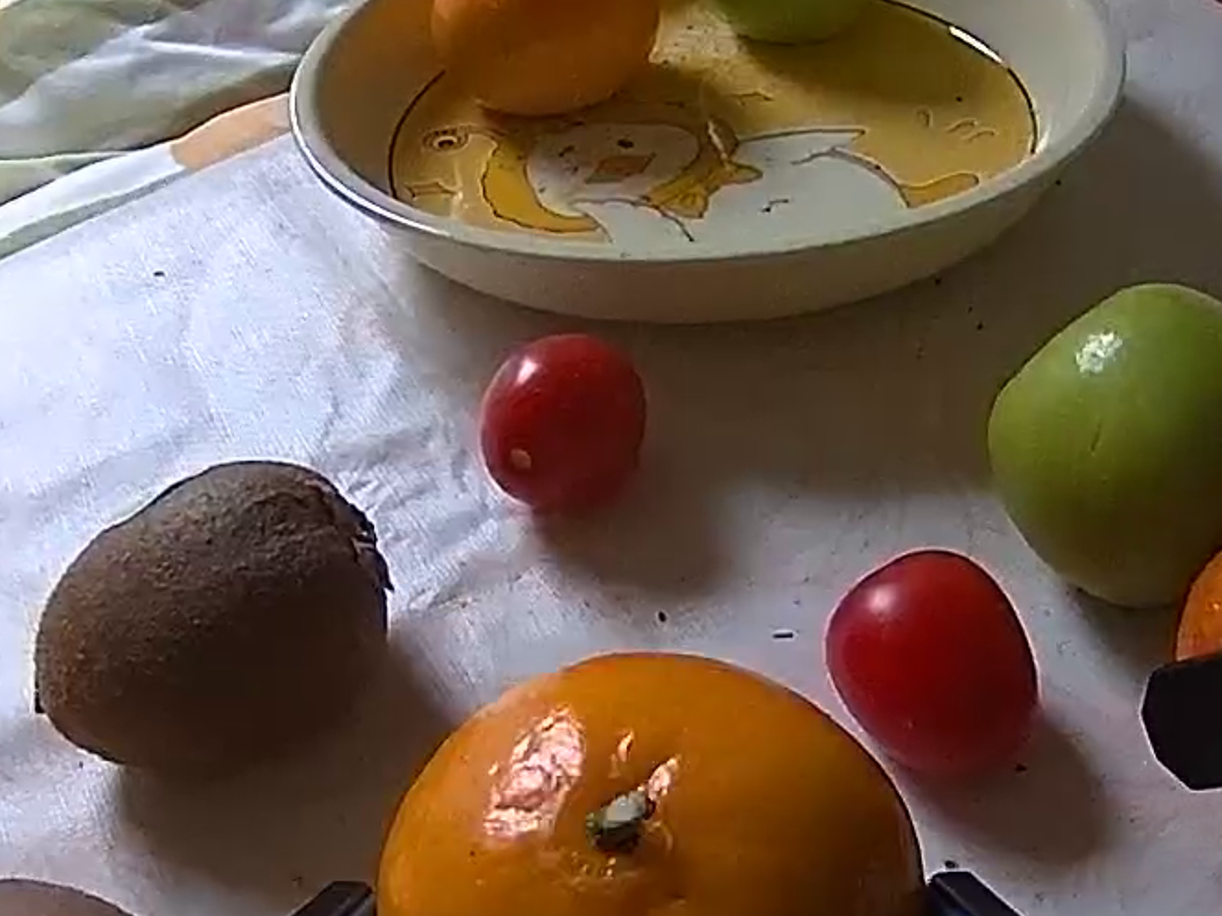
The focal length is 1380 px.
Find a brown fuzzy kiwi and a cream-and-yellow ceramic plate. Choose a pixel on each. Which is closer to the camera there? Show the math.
Brown fuzzy kiwi: at (218, 625), depth ≈ 20.6 cm
Cream-and-yellow ceramic plate: at (751, 177), depth ≈ 31.8 cm
Comparison: 20.6 < 31.8
Closer: brown fuzzy kiwi
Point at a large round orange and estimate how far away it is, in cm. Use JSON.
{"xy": [649, 883], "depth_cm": 12.6}
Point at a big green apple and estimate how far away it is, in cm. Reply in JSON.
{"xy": [1151, 435], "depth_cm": 20.5}
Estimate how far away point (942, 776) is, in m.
0.214
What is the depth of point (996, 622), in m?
0.206
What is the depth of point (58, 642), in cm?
20.8
